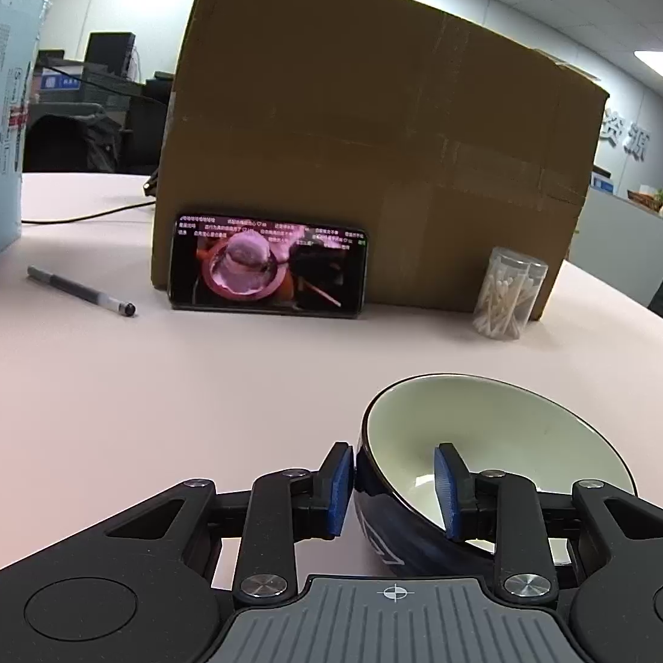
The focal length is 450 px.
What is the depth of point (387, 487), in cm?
12.3
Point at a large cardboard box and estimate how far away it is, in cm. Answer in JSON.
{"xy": [324, 99], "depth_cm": 31.6}
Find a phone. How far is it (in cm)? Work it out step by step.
Position in the image: (227, 262)
Endpoints: (265, 312), (270, 219)
Span in pixels = sqrt((270 - 265)^2 + (312 - 219)^2) = 93 px
Real span: about 7.5 cm
Depth = focal length * real span / span in pixels = 450 * 7.5 / 93 = 36.3 cm
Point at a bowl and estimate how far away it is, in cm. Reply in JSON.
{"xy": [498, 425], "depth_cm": 19.9}
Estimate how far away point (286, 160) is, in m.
0.331
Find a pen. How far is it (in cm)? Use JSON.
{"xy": [83, 292], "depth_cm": 29.3}
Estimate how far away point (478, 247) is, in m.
0.431
